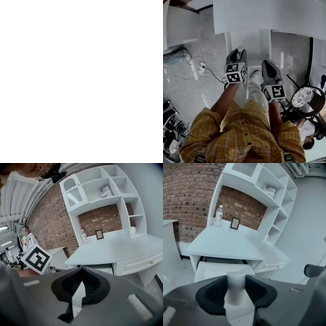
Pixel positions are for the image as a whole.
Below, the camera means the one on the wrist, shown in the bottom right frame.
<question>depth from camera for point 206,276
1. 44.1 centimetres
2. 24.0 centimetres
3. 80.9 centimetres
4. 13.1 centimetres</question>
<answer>2</answer>
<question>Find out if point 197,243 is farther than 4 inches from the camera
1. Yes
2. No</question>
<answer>1</answer>
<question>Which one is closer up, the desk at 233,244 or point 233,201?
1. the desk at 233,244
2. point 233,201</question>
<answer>1</answer>
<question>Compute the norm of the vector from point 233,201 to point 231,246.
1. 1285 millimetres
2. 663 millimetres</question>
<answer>2</answer>
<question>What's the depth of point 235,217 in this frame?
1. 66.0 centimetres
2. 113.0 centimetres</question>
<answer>1</answer>
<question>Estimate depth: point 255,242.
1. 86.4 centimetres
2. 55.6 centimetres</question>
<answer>2</answer>
